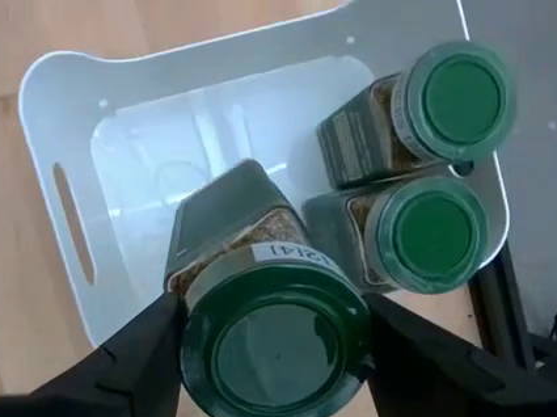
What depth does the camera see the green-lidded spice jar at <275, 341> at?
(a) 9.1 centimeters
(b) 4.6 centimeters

a

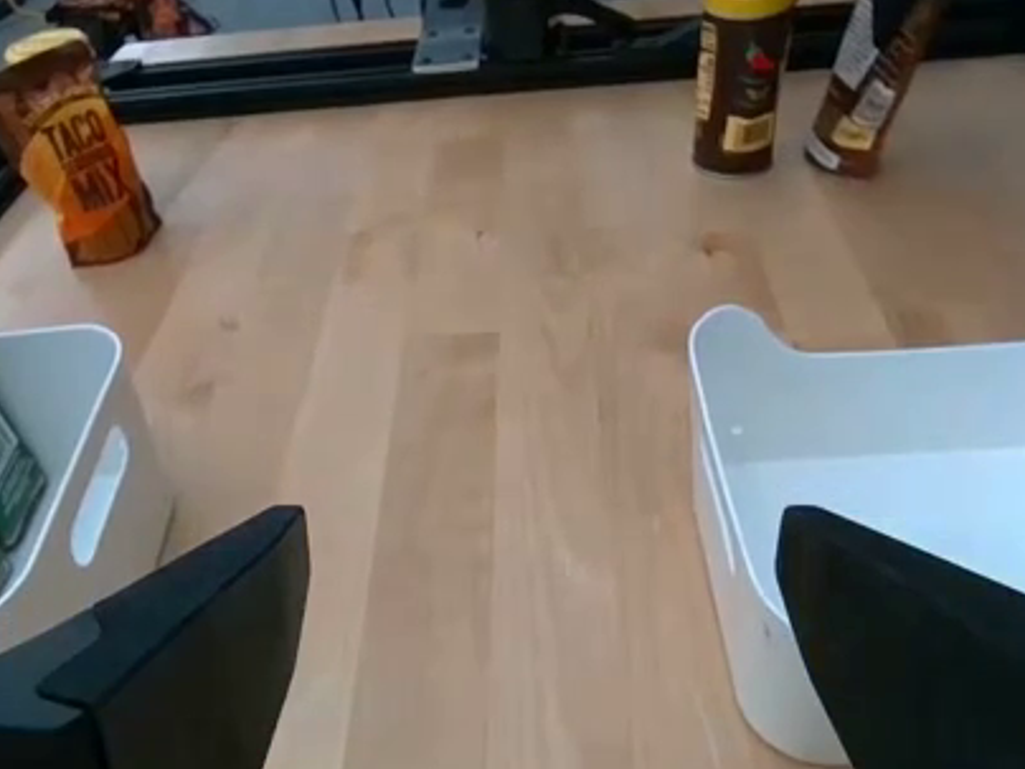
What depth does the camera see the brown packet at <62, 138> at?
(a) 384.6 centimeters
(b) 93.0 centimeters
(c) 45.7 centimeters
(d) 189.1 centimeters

c

